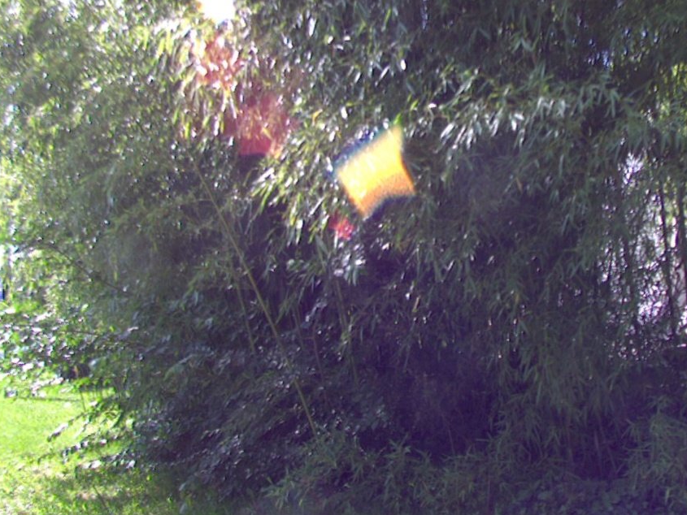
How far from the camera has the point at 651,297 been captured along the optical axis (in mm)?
4509

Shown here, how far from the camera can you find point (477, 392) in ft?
22.8

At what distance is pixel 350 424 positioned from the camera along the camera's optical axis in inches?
233

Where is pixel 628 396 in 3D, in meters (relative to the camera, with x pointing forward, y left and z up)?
(4.81, -1.76, -0.83)

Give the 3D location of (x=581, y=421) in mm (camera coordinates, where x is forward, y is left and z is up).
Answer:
(5511, -1680, -1123)

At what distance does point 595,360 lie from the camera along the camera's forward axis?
15.2ft

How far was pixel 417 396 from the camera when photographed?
6.36 metres

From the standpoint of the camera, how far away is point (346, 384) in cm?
639

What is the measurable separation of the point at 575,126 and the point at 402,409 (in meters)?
2.82

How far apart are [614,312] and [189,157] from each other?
11.3 feet

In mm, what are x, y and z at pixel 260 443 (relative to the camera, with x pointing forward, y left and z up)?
(6374, 640, -1429)

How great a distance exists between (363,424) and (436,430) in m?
0.79

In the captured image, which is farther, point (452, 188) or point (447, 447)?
point (447, 447)

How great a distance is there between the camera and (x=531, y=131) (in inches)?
153

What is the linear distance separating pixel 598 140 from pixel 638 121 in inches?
8.8

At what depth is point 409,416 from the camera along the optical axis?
640 cm

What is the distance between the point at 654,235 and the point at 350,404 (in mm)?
2754

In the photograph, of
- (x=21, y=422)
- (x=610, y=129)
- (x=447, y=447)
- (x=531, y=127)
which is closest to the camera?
(x=531, y=127)

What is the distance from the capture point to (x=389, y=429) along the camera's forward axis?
5548mm

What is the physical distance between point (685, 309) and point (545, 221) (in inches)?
38.8

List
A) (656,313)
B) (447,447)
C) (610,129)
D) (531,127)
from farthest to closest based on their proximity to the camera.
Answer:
(447,447)
(656,313)
(610,129)
(531,127)

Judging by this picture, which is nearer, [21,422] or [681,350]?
[681,350]

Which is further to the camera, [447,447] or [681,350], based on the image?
[447,447]
